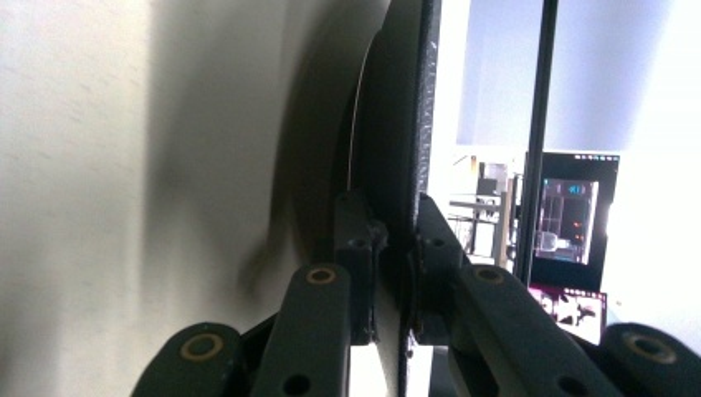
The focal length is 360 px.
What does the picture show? A black two-fingered gripper is up close to a dark, flat-edged object beside a pale surface, with lit screens and a bright room in the background on the right.
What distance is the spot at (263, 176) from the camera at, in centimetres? 12.3
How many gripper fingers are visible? There are two gripper fingers.
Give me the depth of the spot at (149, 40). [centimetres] 8.0
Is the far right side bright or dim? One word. Bright
